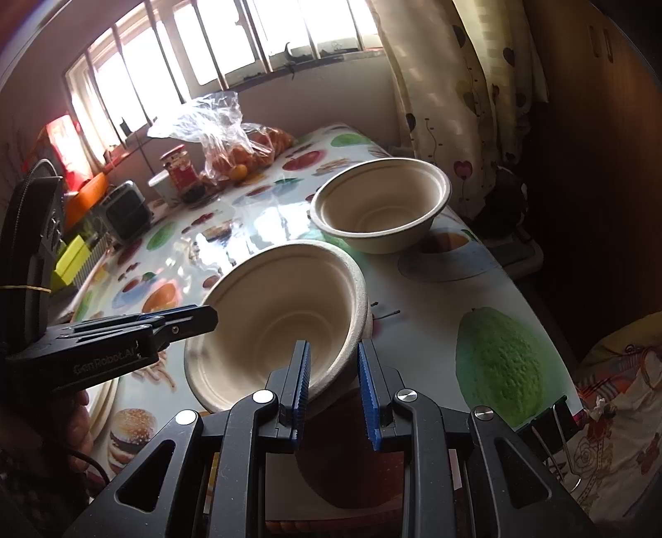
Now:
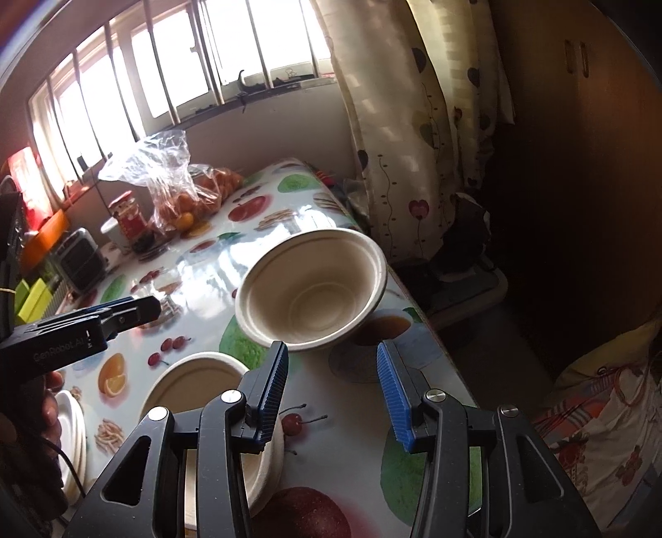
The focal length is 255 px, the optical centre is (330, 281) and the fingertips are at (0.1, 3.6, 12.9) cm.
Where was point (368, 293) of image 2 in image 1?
[431, 206]
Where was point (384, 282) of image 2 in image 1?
[448, 195]
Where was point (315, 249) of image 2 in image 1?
[380, 176]
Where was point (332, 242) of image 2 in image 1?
[393, 170]
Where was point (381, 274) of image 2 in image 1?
[446, 188]
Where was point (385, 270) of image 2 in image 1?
[449, 183]
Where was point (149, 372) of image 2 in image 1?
[203, 292]
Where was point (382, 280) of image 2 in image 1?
[446, 193]
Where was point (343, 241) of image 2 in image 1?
[405, 168]
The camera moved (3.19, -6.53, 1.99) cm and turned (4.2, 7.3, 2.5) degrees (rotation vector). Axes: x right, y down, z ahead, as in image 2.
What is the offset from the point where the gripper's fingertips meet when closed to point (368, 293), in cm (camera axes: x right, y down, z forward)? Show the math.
Same point in image 1: (431, 206)
Lens distortion: too large to triangulate
Depth by eye: about 21.2 cm
Right of the camera = (x - centre x) * depth / focal length = (368 - 330) * 21.2 / 255 = 3.2 cm
Down from the camera = (y - centre y) * depth / focal length = (293 - 281) * 21.2 / 255 = 1.0 cm
From the fingertips = (right, down, depth) - fingertips = (3.2, 1.0, 21.2) - (0.1, 3.6, 12.9) = (3.1, -2.6, 8.3) cm
Between the fingers? no
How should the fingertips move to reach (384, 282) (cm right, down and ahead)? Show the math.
Same point in image 1: (448, 195)
Lens distortion: too large to triangulate
Depth by eye: about 18.0 cm
Right of the camera = (x - centre x) * depth / focal length = (384 - 330) * 18.0 / 255 = 3.8 cm
Down from the camera = (y - centre y) * depth / focal length = (282 - 281) * 18.0 / 255 = 0.1 cm
From the fingertips = (right, down, depth) - fingertips = (3.8, 0.1, 18.0) - (0.1, 3.6, 12.9) = (3.7, -3.5, 5.1) cm
Between the fingers? no
